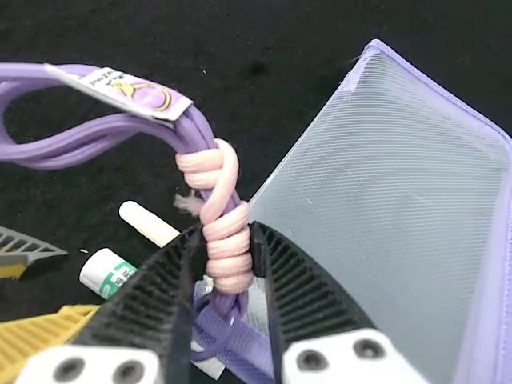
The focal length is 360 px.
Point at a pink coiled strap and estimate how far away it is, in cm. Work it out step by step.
Pixel: (210, 168)
Edge pixels: (204, 150), (243, 291)
Span in the image = √((243 - 204)² + (291 - 150)²) = 146 px
Actual span ≈ 4.9 cm
Distance from the camera = focal length · actual span / span in the image = 360 · 4.9 / 146 = 12.1 cm
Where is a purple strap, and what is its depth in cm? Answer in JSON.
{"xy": [70, 148], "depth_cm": 11.7}
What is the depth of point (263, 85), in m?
0.258
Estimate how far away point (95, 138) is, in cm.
11.7
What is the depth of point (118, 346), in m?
0.077
